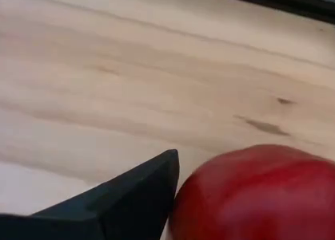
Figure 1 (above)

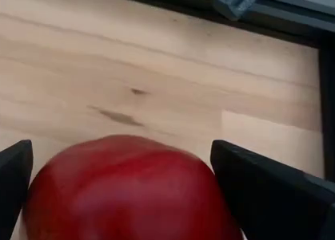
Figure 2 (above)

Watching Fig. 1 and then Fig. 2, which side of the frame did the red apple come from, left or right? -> right
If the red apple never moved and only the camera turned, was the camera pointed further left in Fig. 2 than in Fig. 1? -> no
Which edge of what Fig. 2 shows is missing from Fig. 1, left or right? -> right
